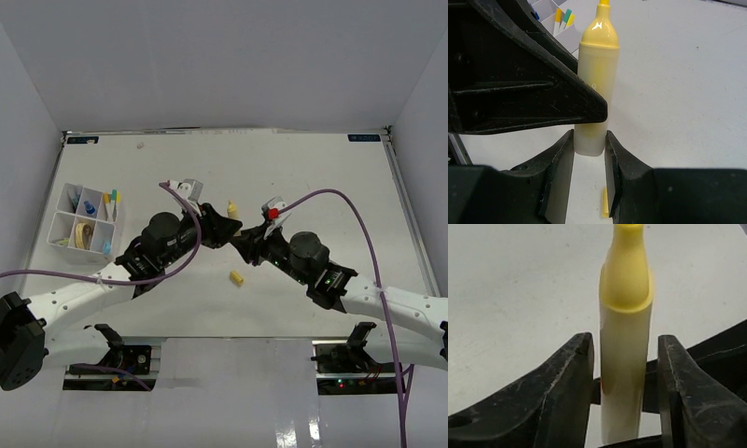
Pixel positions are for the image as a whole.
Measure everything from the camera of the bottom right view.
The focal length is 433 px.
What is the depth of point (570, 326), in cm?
40.3
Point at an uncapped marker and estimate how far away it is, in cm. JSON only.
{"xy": [624, 279], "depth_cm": 10.7}
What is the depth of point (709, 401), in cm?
8.7
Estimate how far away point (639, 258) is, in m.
0.11
